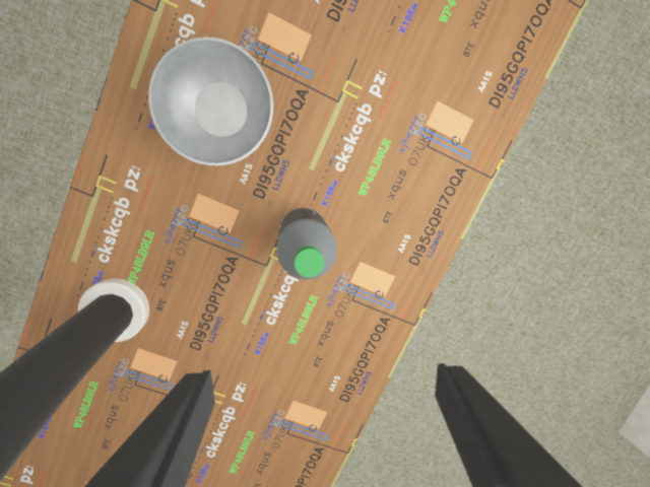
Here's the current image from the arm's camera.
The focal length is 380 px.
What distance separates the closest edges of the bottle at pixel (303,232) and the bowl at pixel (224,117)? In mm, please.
92 millimetres.
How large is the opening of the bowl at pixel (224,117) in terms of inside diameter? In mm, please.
135 millimetres.
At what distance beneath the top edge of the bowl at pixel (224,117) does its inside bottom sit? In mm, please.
60 millimetres.
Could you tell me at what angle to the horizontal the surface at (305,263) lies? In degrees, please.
0 degrees.
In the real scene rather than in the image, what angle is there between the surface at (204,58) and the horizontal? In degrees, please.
58 degrees.
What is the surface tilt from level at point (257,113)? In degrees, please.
45 degrees.
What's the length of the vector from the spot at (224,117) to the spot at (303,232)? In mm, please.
208 millimetres.
